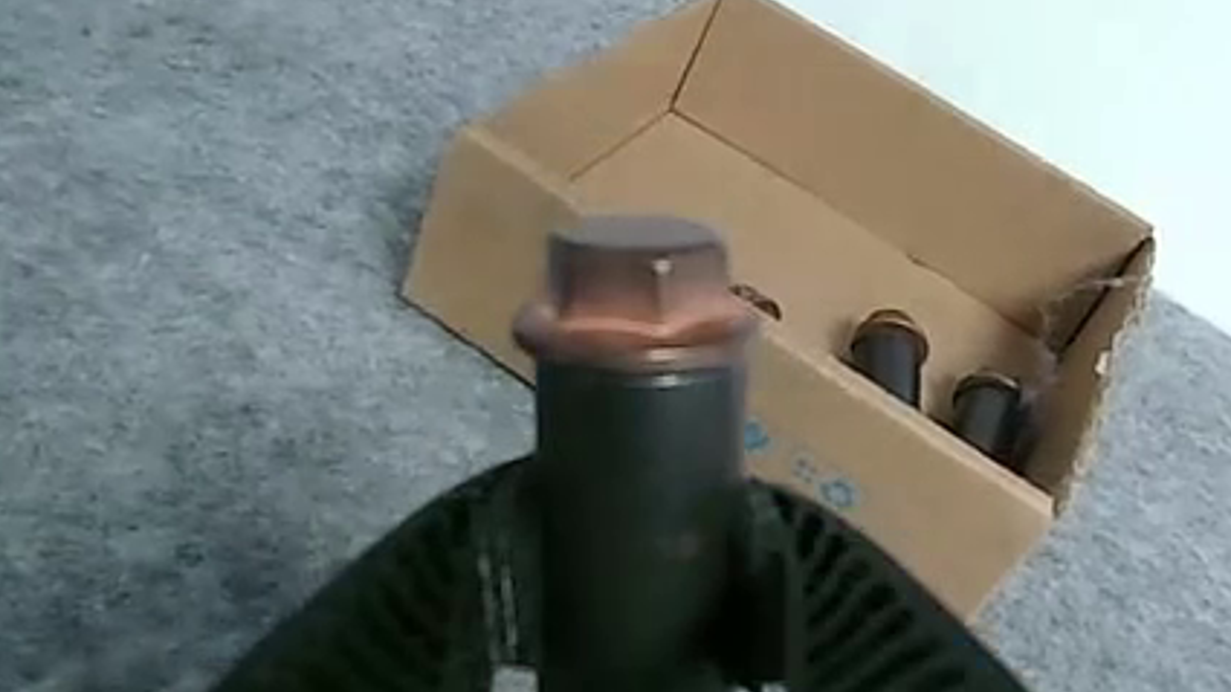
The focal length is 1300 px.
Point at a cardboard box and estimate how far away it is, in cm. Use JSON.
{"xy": [858, 195], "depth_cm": 41.1}
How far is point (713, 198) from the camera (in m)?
0.40
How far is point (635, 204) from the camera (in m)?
0.38
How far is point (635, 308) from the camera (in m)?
0.11
